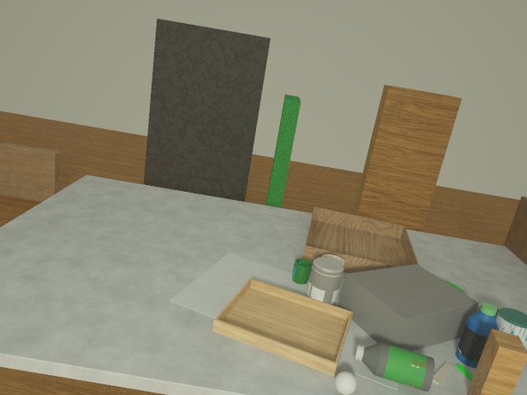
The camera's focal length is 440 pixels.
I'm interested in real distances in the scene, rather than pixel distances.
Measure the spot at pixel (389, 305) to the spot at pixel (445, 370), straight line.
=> 16.6 cm
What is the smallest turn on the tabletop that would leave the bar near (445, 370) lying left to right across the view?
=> 46°
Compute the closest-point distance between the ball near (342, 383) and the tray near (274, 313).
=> 1.8 cm
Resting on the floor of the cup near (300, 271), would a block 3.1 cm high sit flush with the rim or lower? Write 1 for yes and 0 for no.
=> 1
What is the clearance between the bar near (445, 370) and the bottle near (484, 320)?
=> 4.0 cm
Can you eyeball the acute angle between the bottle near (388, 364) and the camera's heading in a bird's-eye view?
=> 78°
